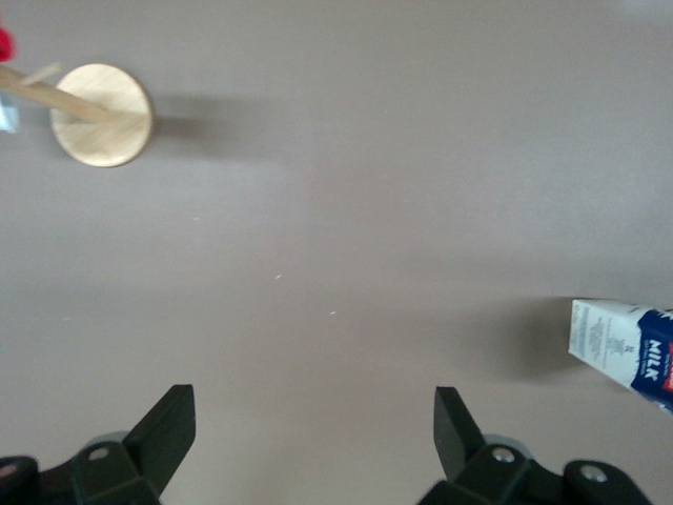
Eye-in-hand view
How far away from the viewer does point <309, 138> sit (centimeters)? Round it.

51 cm.

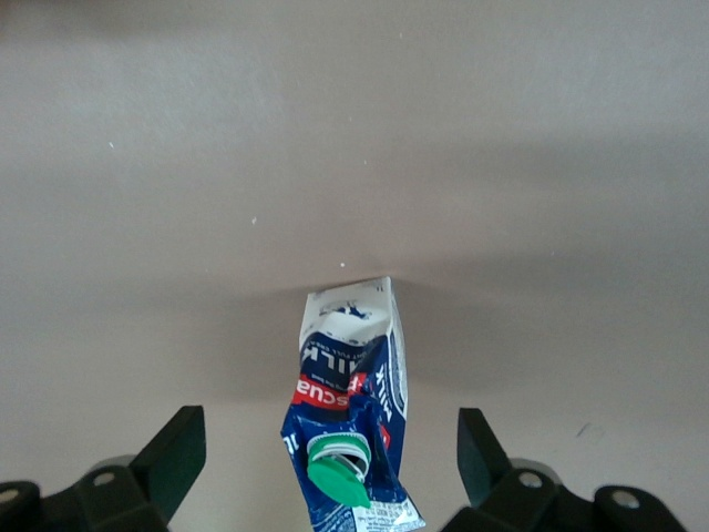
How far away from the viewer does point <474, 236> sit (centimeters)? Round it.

37 cm.

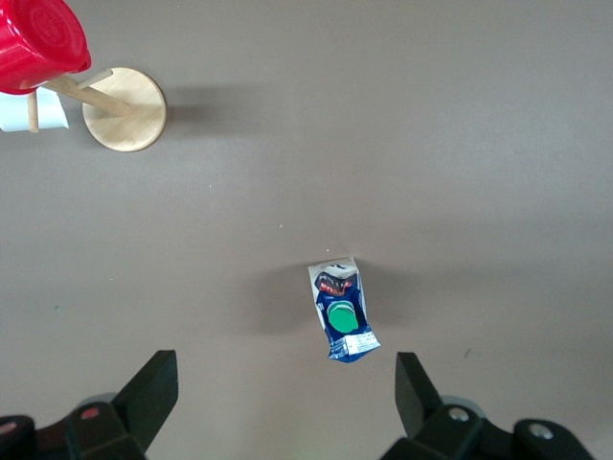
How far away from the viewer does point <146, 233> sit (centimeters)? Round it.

61 cm.

